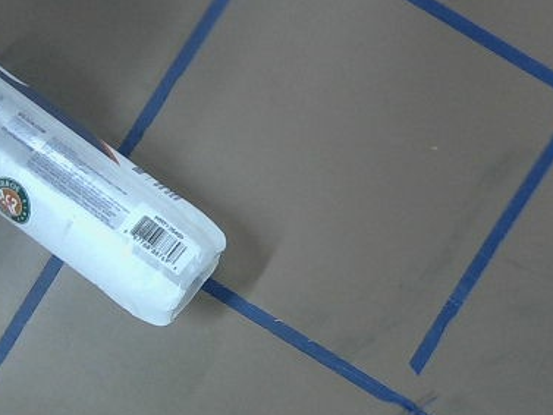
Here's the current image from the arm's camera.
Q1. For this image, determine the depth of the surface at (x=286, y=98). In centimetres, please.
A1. 46.4

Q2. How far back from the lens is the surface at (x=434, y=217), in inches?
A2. 18.0

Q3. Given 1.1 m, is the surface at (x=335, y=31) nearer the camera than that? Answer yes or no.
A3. Yes.

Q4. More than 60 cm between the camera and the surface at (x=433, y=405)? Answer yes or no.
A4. No.

